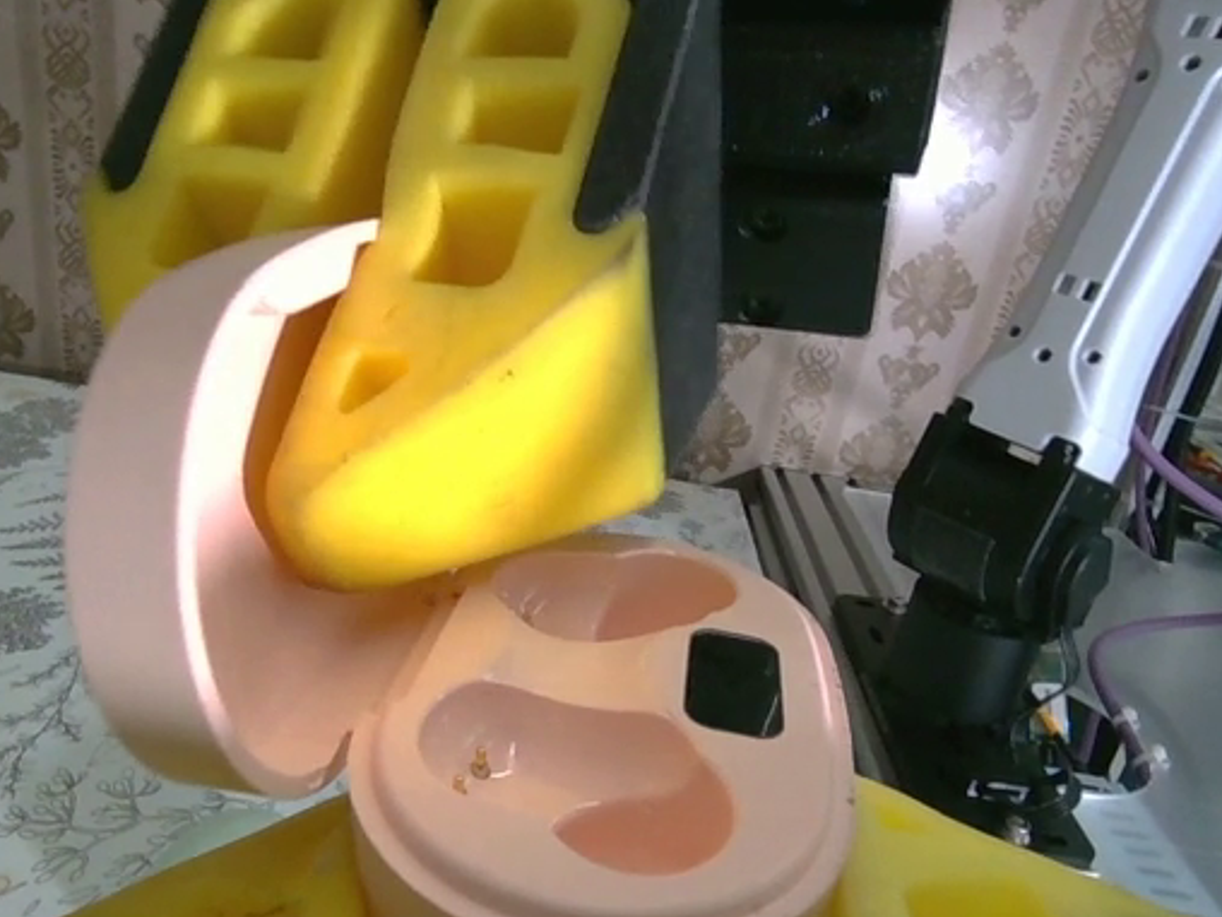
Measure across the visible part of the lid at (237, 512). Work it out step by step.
Real size ≈ 3.6 cm
Edge pixels: (199, 261), (280, 794)
Size in the image = √((280 - 199)² + (794 - 261)²) = 539 px
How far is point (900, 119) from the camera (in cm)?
11.6
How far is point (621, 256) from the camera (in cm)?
7.6
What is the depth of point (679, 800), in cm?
7.1
